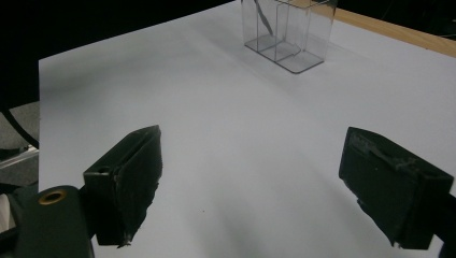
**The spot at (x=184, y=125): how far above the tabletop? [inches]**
0.0

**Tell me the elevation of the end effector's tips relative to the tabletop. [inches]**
3.8

